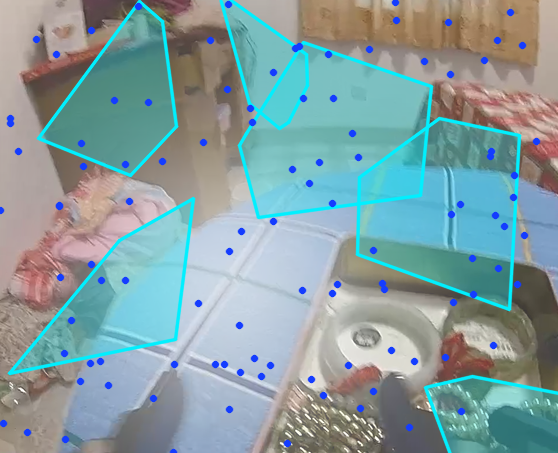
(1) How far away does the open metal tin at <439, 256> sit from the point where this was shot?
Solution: 0.222 metres.
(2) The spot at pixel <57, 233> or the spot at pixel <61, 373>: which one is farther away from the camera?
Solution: The spot at pixel <57, 233>.
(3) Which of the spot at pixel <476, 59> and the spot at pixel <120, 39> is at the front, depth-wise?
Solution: The spot at pixel <120, 39>.
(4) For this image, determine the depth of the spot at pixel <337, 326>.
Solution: 0.210 metres.
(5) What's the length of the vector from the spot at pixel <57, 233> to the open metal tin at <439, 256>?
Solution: 1.134 metres.
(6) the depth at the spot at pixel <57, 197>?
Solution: 1.180 metres.
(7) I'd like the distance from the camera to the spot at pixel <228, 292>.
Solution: 0.248 metres.
